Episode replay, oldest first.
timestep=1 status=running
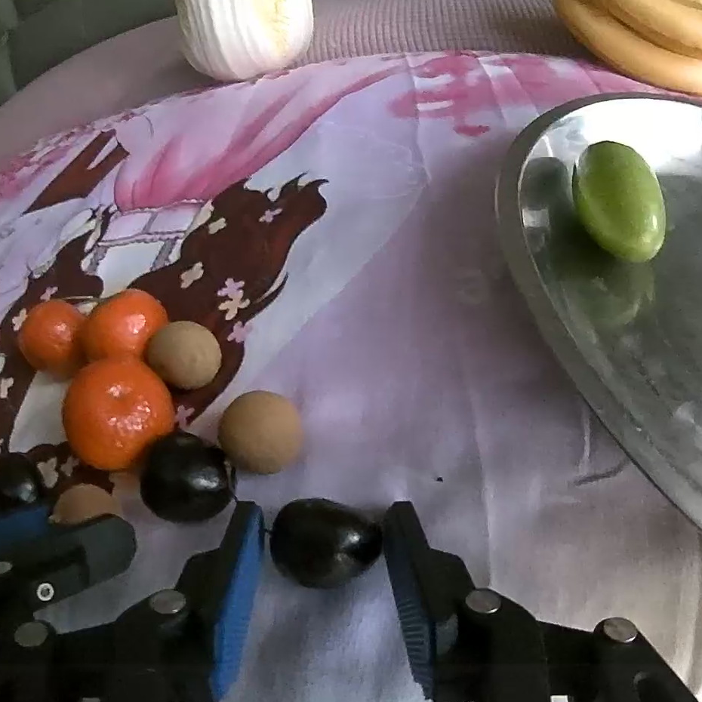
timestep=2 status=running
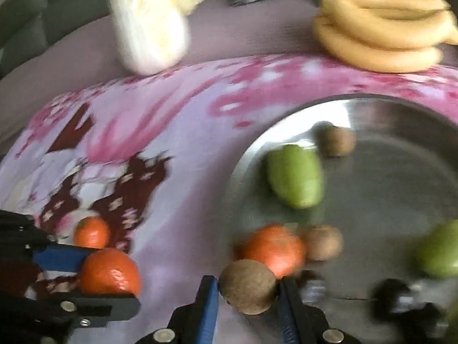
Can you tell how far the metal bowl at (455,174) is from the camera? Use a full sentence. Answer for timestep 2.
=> The metal bowl at (455,174) sits 7.5 inches from the camera.
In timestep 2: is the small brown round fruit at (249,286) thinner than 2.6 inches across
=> Yes.
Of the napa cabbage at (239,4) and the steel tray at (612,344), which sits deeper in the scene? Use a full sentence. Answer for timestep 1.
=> Comparing the steel tray at (612,344) and the napa cabbage at (239,4), the more distant object is the napa cabbage.
